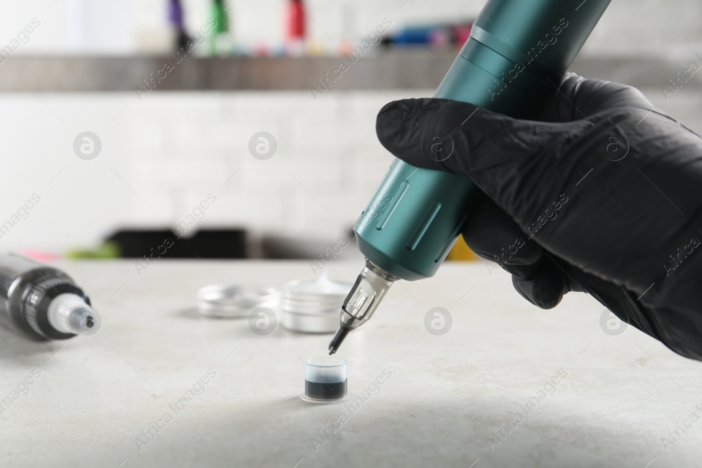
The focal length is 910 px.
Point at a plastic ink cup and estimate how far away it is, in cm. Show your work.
Location: (325, 380)
Edge pixels: (319, 403), (331, 357)
Size in pixels = √((331 − 319)² + (403 − 357)²) = 48 px
Actual size ≈ 1.3 cm
Depth = focal length × actual size / size in pixels = 910 × 1.3 / 48 = 24.6 cm
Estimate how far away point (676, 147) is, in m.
0.23
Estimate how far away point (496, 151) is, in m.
0.24
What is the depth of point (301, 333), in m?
0.31
